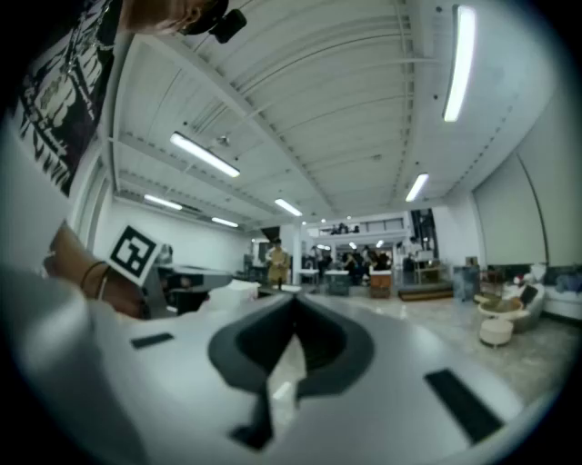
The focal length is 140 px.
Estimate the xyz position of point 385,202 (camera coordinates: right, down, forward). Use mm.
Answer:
(2887, -865, 3861)

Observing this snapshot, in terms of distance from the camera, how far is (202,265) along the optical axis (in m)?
5.449

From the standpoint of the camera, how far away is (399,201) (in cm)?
375.5

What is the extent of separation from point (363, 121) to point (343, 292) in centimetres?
453.3

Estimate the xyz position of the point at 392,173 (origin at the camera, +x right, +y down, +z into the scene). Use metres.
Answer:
(2.084, -1.197, 2.434)

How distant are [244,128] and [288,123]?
2.096 ft

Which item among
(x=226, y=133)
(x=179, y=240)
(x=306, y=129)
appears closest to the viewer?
(x=226, y=133)

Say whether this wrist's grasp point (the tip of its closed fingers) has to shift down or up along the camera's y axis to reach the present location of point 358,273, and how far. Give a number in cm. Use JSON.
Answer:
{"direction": "down", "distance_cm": 153.4}

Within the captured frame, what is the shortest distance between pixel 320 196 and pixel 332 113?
2.036 m

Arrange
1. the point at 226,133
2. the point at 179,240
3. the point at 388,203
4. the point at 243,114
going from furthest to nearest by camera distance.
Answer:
1. the point at 179,240
2. the point at 388,203
3. the point at 226,133
4. the point at 243,114

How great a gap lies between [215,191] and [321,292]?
4.733m

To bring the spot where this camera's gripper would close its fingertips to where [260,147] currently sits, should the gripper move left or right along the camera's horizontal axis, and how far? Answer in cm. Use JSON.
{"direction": "left", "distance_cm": 54.4}

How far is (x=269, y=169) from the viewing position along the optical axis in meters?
2.608

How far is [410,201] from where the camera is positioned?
356.0 cm

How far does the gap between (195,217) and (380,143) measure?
6.420 metres

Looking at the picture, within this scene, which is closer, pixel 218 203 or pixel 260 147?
pixel 260 147

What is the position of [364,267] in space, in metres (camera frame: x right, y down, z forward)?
(2.430, 1.333, 4.380)

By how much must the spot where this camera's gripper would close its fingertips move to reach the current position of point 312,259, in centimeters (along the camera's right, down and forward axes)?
(69.6, 109.1, 500.1)

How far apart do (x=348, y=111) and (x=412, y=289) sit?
456.4cm

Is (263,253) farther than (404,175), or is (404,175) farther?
(263,253)

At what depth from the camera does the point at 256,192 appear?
3550mm

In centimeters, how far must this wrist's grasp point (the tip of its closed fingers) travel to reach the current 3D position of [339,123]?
213.6

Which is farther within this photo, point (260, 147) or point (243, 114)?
point (260, 147)

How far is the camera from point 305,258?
5210 millimetres

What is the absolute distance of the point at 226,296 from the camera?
99.24 inches

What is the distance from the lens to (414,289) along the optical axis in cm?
300.3

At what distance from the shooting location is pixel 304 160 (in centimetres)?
232.1
